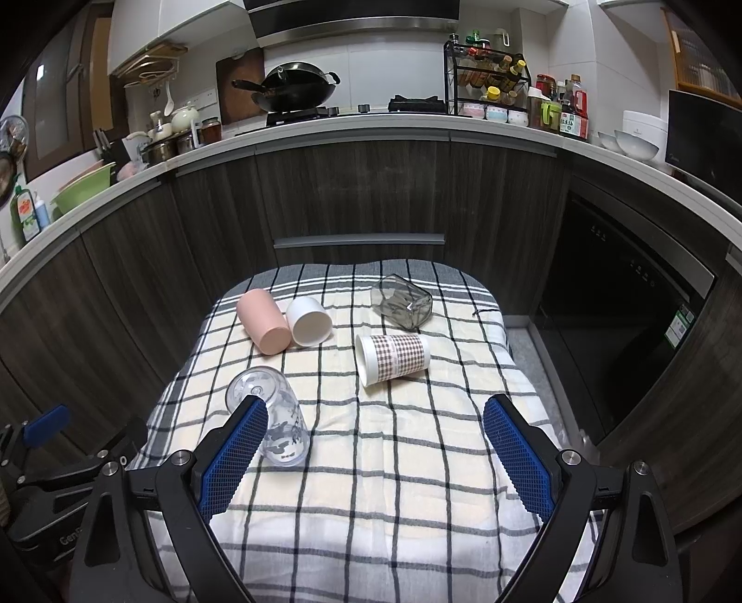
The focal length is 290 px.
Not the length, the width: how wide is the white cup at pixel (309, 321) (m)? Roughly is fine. 0.06 m.
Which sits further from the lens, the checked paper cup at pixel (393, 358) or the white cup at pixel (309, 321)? The white cup.
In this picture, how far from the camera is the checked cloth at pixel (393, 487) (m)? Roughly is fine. 0.28 m.
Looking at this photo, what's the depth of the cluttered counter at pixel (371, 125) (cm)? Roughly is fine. 66 cm.
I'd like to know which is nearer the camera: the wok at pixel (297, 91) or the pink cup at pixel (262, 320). The pink cup.
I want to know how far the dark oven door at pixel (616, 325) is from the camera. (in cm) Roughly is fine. 53 cm.
